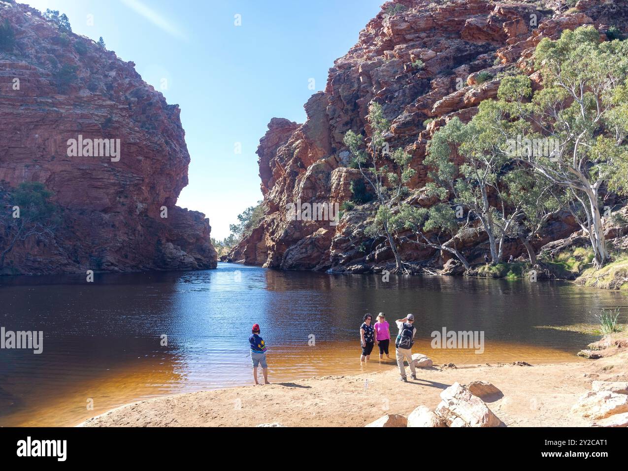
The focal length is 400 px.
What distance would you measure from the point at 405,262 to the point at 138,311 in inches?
1728

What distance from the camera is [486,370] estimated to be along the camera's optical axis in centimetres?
1192

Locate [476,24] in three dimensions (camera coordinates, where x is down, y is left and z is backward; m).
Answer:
(-41.12, -31.57, -78.13)

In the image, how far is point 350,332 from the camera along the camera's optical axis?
1955 cm

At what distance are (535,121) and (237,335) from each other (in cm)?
3458

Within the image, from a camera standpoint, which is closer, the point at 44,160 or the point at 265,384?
the point at 265,384

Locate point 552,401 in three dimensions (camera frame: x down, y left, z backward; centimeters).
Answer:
(342, -492, -829)

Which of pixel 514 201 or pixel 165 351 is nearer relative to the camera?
pixel 165 351

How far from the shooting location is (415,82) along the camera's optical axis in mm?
78647

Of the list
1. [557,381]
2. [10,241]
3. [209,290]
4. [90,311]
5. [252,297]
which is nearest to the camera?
[557,381]

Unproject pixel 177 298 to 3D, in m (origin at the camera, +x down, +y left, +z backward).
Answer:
(5.58, 12.06, -35.23)

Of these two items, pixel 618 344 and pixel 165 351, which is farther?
pixel 165 351

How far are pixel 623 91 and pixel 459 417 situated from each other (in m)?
34.8

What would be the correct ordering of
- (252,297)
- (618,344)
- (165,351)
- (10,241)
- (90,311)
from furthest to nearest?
(10,241) > (252,297) > (90,311) > (165,351) > (618,344)

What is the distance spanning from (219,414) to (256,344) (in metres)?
3.09

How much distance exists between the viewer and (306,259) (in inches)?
3120

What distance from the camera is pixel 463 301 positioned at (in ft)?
94.4

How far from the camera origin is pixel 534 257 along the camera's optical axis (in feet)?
157

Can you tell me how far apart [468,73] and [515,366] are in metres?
72.2

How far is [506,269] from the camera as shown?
4869 cm

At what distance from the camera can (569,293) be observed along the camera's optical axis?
30.6 m

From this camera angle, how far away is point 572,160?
134ft

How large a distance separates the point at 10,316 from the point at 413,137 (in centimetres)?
6328
